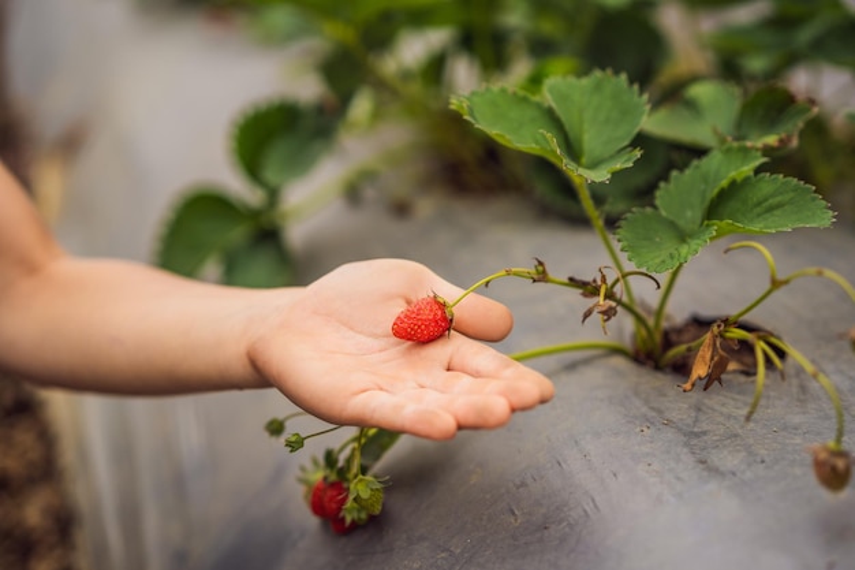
Tell me the width of the strawberry plant @ (x=663, y=227) in the real world. Round it. Tell me briefly. -> 22 cm
How far from the camera would you say the strawberry plant @ (x=663, y=227) is? Round it. Tell me briefly. -> The depth is 57 cm.
The green leaf @ (x=768, y=207), length end to end? Round it. Tell me briefly. -> It's 5 cm long.
